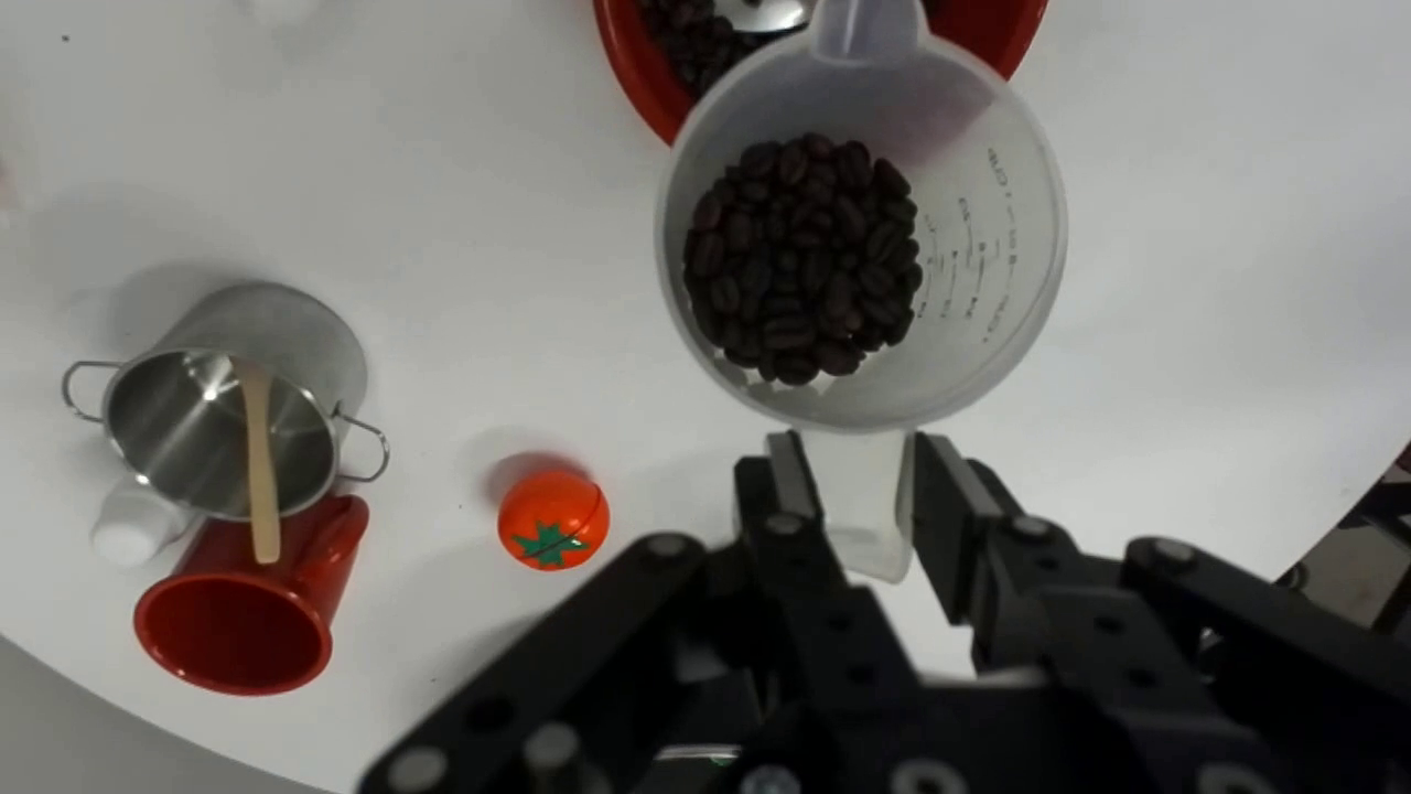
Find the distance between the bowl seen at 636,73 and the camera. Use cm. Its depth is about 28.6 centimeters.
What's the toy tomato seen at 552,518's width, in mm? I'd say 61 millimeters.
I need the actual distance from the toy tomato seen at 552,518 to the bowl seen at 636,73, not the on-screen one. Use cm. Straight line: 24.2 centimeters.
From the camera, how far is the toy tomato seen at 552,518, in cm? Estimated at 43.7 centimeters.
